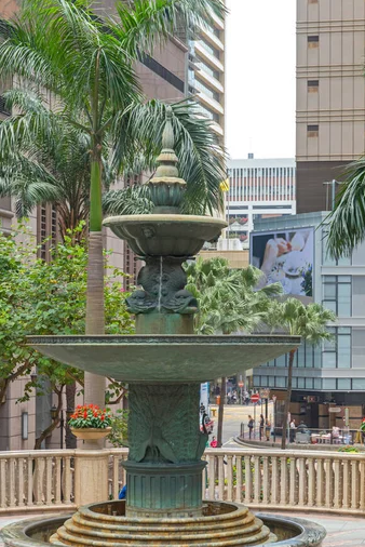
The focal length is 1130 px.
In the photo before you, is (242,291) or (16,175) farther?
(242,291)

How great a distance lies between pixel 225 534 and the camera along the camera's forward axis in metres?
13.0

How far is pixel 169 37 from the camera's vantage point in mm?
22397

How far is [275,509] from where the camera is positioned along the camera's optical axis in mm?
17862

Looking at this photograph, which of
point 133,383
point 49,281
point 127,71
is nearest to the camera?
point 133,383

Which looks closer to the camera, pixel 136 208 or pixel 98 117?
pixel 98 117

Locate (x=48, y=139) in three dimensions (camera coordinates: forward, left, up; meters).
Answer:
(26.33, 3.13, 3.11)

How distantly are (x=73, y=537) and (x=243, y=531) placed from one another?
199 centimetres

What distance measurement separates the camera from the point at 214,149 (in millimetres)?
22467

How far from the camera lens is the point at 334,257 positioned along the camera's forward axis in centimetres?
2070

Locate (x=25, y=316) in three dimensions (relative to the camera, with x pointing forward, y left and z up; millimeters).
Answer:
(26251, 3653, -992)

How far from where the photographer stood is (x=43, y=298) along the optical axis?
27363 millimetres

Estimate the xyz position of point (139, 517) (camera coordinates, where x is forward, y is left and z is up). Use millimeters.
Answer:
(13539, 512, -2922)

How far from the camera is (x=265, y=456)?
1787cm

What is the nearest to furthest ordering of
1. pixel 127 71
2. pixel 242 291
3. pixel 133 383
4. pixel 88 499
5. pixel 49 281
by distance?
1. pixel 133 383
2. pixel 88 499
3. pixel 127 71
4. pixel 49 281
5. pixel 242 291

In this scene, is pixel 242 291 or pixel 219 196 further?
pixel 242 291

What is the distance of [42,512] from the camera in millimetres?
17882

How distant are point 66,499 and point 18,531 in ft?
13.7

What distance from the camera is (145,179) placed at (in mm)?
55924

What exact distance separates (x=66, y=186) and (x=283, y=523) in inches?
655

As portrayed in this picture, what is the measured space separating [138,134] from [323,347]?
58.6 meters

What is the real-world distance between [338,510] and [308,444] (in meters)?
46.8

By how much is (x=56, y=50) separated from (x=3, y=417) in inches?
851
